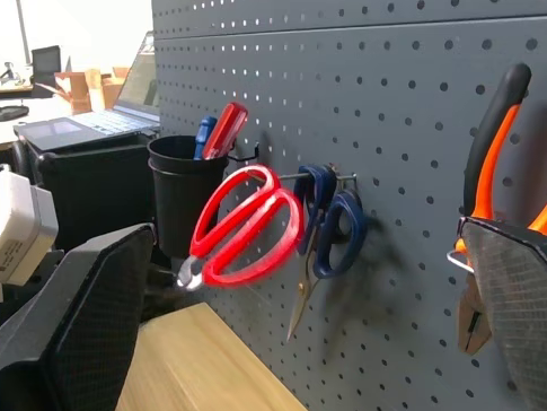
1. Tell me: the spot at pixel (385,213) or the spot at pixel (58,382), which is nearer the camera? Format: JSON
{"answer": "spot at pixel (58,382)"}
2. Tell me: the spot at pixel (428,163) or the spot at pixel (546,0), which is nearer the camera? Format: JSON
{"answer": "spot at pixel (546,0)"}
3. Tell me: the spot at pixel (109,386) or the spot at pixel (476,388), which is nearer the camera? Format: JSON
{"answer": "spot at pixel (109,386)"}
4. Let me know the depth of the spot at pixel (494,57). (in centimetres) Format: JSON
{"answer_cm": 23.5}
